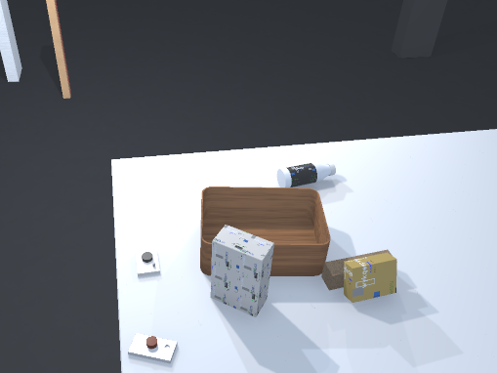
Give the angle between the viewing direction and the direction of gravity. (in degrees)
52 degrees.
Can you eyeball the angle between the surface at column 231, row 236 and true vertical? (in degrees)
90 degrees.
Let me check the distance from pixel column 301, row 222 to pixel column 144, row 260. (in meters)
0.352 metres.
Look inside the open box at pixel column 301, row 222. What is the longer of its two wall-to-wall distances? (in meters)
0.242 metres.
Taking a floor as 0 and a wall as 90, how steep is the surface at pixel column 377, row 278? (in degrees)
67 degrees.
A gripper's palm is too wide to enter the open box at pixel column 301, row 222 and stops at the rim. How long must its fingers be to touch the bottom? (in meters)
0.083 metres.
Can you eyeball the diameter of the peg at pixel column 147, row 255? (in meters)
0.022 metres.
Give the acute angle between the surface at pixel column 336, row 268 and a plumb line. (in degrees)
90 degrees.
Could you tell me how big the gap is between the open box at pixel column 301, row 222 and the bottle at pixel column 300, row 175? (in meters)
0.088 metres.
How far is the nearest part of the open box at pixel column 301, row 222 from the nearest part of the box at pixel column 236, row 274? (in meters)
0.012 metres.
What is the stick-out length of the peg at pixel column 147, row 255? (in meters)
0.008 metres.
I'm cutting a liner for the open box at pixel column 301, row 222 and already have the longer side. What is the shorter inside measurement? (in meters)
0.166 metres.
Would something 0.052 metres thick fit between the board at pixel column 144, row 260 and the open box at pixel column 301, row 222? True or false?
True.
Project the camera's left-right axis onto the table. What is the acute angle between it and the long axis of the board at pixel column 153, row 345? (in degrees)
11 degrees.
